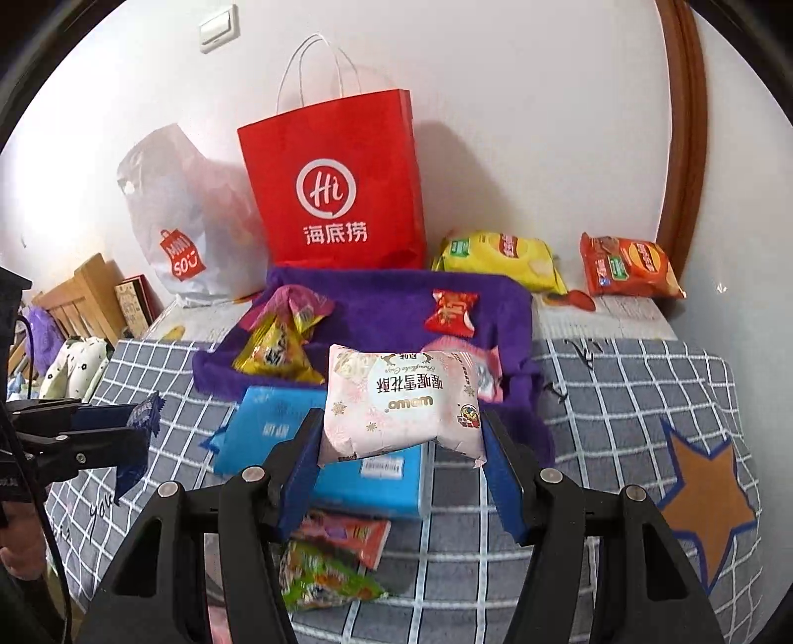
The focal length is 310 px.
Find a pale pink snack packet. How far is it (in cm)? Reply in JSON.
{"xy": [386, 401], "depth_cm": 10.5}
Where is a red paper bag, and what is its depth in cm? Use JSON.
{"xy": [334, 168], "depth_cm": 33.0}
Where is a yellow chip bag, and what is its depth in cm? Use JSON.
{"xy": [524, 260], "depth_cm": 39.7}
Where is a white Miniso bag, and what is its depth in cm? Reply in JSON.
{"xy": [197, 224], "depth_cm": 35.3}
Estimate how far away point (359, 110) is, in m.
0.273
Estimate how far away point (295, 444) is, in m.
0.089
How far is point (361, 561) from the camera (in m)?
0.170
